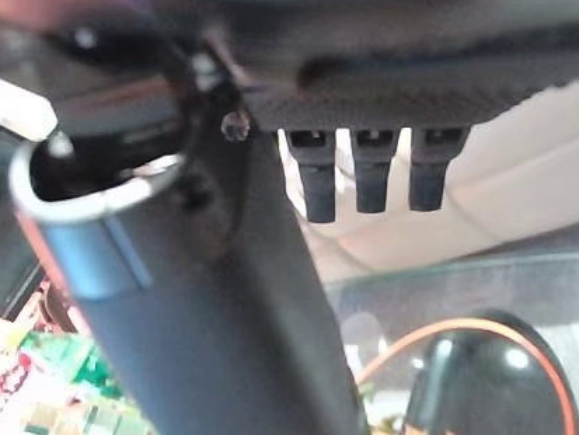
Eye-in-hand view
What distance is there between point (300, 258) and point (253, 156) (centimeters)? Format: JSON
Answer:
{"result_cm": 2.1}
i need the depth for point (303, 340)
Measure in centimeters. Format: JSON
Answer:
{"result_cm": 7.7}
How much is the distance from point (154, 414) to point (307, 288) (centimeters)? Format: JSON
Answer:
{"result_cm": 3.6}
Please compute the straight-line distance between point (303, 340) and point (157, 221). Measure in centimeters. Format: JSON
Answer:
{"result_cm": 3.5}
